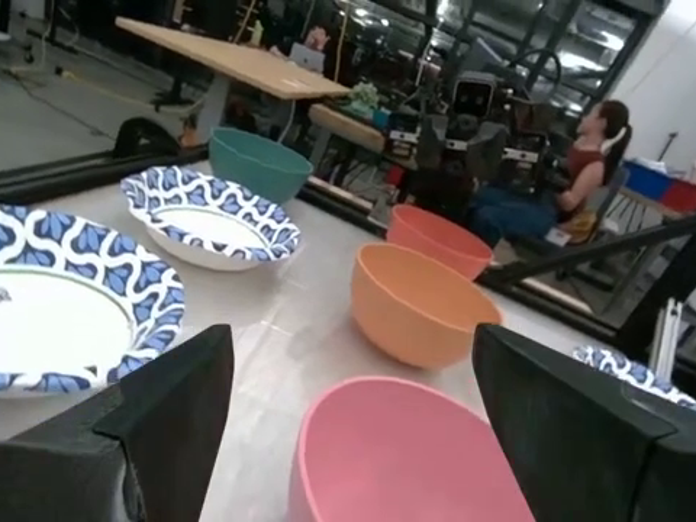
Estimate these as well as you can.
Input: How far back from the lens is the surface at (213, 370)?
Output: About 0.088 m
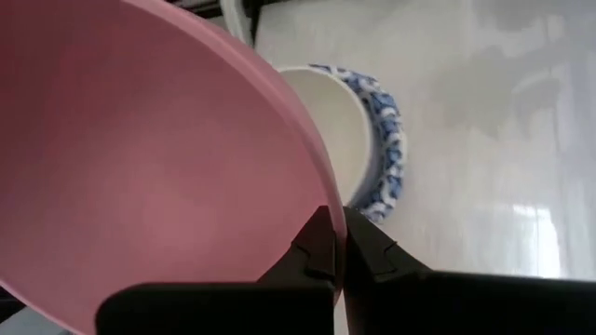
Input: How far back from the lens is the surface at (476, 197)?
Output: About 0.303 m
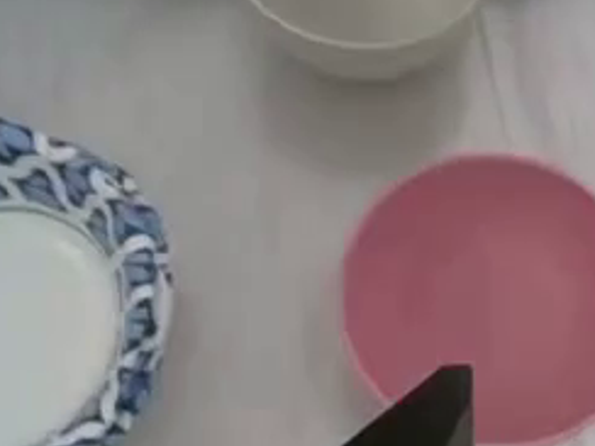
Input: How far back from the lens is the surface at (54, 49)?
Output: About 0.534 m
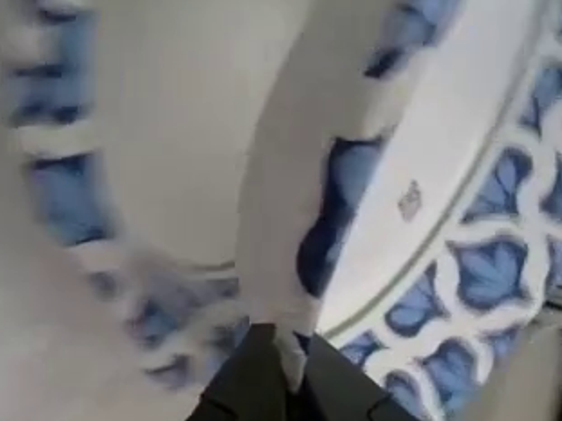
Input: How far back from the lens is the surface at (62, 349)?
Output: About 0.220 m
